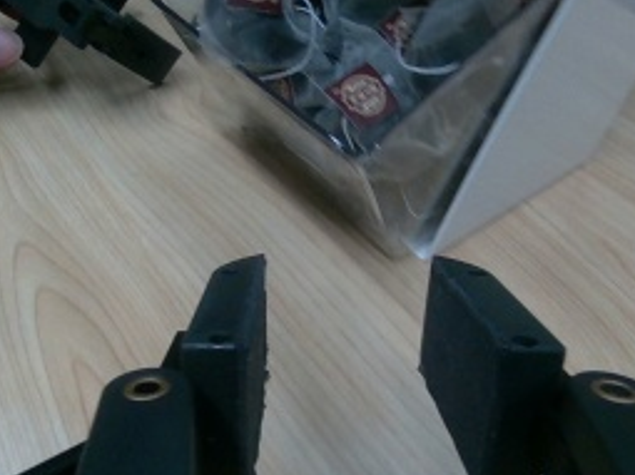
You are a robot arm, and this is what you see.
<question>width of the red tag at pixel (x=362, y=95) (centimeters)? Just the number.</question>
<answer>1.6</answer>
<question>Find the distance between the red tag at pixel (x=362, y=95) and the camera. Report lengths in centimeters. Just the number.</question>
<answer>17.5</answer>
